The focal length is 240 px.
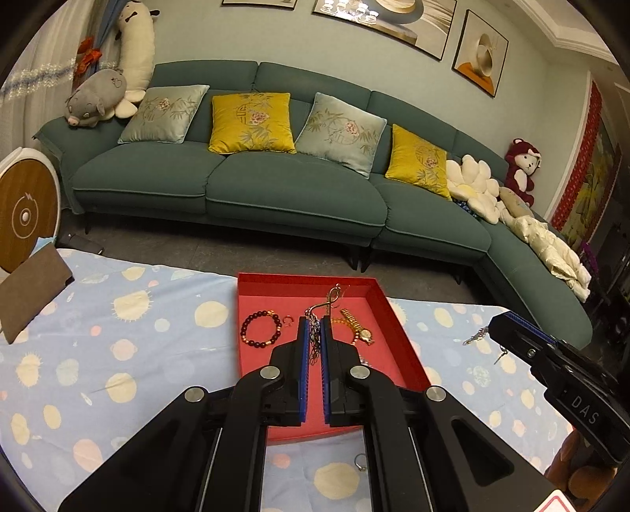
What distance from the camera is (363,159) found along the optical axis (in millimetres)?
1158

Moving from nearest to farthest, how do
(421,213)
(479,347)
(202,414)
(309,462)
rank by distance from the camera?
(202,414) → (309,462) → (479,347) → (421,213)

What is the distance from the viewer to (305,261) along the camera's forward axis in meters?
1.144

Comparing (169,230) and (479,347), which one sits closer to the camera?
(479,347)

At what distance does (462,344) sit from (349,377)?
46.1 cm

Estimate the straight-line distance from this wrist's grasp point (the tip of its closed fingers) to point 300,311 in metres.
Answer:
0.264

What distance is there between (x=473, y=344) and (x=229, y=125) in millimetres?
1245

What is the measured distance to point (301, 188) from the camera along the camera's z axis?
87.4cm

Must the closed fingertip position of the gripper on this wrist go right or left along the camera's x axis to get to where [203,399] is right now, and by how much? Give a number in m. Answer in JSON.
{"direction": "left", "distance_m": 0.037}

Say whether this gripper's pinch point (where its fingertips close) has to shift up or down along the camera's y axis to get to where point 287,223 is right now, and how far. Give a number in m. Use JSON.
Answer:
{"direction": "up", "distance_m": 0.189}

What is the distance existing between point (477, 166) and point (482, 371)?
60.90 inches

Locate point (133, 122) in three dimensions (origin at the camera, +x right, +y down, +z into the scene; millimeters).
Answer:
(-959, -744, 840)

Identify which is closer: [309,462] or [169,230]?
[309,462]

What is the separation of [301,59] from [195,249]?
4.192 ft

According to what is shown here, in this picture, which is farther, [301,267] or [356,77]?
[356,77]

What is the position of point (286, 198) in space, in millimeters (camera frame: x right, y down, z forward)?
(-109, -238, 849)

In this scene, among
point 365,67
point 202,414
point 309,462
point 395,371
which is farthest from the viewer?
point 365,67

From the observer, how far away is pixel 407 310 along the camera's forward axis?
45.8 centimetres

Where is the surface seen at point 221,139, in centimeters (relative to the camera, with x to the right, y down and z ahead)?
(-43.9, -58.4, 96.8)

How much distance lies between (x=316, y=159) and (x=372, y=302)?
90.4 cm

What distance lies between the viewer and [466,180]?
1.340 metres

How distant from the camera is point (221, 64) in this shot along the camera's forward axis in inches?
39.44

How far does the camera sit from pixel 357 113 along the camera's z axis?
1.117 meters

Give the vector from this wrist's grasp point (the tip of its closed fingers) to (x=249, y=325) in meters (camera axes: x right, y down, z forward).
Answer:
(-0.098, 0.054, 0.212)

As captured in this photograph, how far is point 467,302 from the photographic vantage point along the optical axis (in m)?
1.228

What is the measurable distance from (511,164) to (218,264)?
2.403 m

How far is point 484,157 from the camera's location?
1.480 m
